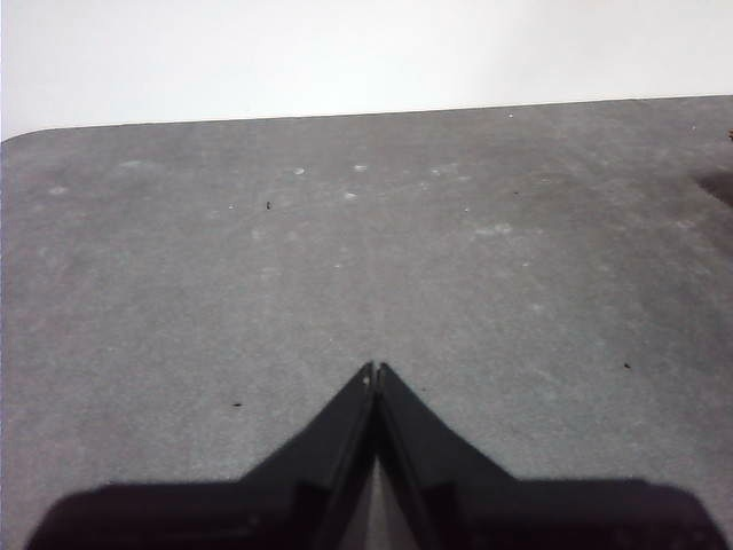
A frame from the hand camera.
The additional distance from the camera to pixel (242, 166), beyond pixel (378, 252), is 15.2 centimetres.
The distance from the camera to pixel (231, 196) is 49.7 centimetres.
Measured point to point, pixel (378, 252) and pixel (157, 308) are 16.4 centimetres apart.
Pixel (157, 308) has a depth from the camera of 34.8 centimetres.
Between pixel (576, 456) and pixel (322, 269), the one that lies farther from the camera is pixel (322, 269).
